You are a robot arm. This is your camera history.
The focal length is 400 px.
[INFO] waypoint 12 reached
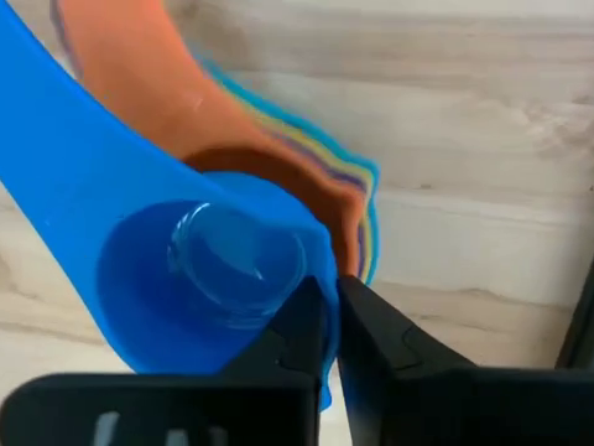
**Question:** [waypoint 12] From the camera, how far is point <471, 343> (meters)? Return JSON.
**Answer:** {"estimate_m": 0.19}

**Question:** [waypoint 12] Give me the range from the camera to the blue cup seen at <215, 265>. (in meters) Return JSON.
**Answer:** {"estimate_m": 0.13}

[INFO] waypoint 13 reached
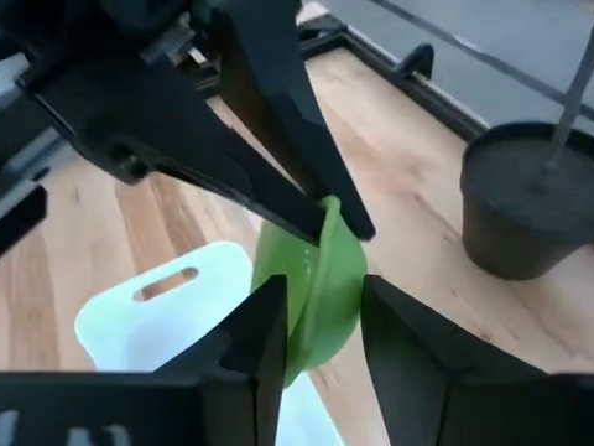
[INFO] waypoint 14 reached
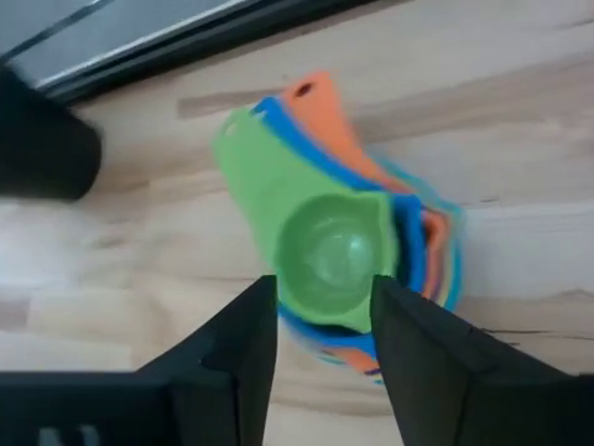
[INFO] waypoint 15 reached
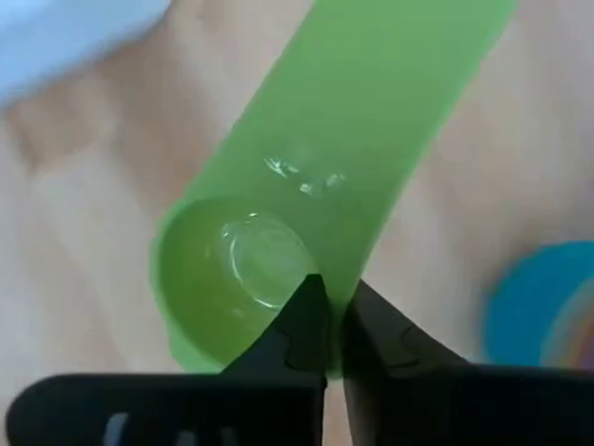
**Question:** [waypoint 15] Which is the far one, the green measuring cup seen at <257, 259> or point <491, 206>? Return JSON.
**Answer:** {"estimate": "point <491, 206>"}

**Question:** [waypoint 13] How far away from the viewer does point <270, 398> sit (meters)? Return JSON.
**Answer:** {"estimate_m": 0.07}

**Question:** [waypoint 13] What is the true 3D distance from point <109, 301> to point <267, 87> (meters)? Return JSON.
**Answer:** {"estimate_m": 0.27}

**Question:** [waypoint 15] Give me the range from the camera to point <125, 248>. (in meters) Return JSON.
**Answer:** {"estimate_m": 0.17}

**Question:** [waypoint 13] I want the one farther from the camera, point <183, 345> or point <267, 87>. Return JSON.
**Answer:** {"estimate": "point <183, 345>"}

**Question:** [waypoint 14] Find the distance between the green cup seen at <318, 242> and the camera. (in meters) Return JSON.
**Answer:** {"estimate_m": 0.17}

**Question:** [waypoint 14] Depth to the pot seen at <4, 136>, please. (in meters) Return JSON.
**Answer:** {"estimate_m": 0.28}

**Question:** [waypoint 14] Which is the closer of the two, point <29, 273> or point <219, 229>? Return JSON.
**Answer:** {"estimate": "point <219, 229>"}

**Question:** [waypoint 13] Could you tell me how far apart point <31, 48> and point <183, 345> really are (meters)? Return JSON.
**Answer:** {"estimate_m": 0.29}

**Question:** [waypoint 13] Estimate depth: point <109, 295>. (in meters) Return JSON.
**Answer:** {"estimate_m": 0.32}

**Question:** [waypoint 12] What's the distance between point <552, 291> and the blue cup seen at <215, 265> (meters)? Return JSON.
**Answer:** {"estimate_m": 0.15}

